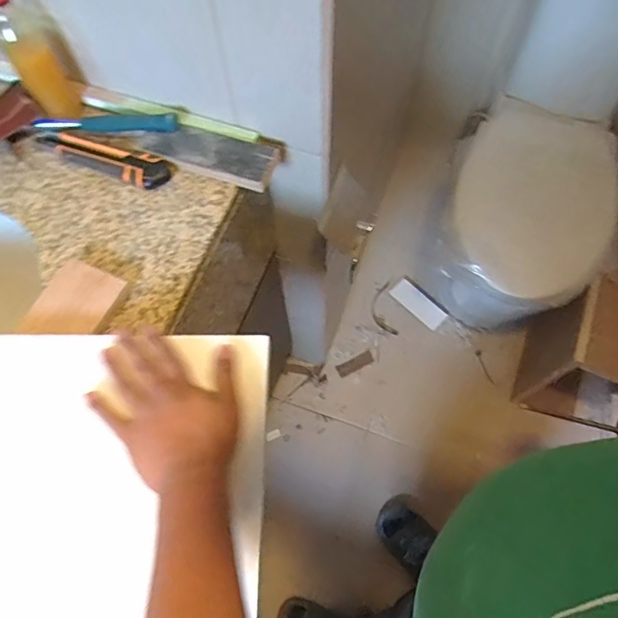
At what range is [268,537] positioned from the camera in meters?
1.238

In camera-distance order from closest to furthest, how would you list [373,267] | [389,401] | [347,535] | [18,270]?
1. [18,270]
2. [347,535]
3. [389,401]
4. [373,267]

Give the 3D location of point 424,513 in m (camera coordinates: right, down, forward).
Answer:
(0.300, 0.530, 1.261)

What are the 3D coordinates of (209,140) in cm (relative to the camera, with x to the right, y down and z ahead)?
(-12.8, -21.8, 62.7)

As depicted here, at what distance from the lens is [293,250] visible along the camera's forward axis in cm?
90.3

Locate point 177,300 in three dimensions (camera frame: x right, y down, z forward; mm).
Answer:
(-150, -9, 554)

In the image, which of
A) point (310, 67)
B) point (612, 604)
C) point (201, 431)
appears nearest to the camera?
point (612, 604)

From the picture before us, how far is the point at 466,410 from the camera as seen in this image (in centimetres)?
144.0

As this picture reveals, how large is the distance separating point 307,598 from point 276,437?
0.397m

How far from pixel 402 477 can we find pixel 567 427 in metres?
0.508

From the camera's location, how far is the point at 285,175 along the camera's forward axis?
0.698m

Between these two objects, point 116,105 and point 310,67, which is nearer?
point 310,67

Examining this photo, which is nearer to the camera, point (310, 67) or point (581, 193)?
point (310, 67)

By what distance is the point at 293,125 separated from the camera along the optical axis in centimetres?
61.6

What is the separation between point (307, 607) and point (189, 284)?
0.955 metres

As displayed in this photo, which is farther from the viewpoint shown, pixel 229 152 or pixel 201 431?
pixel 229 152

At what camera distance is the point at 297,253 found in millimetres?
908

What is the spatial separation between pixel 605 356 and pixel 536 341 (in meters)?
0.404

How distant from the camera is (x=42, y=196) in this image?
0.626 meters

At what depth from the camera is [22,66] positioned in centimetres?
60.8

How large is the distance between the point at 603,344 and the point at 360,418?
2.098ft

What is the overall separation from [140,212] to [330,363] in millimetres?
921

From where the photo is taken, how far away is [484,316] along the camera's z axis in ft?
4.388
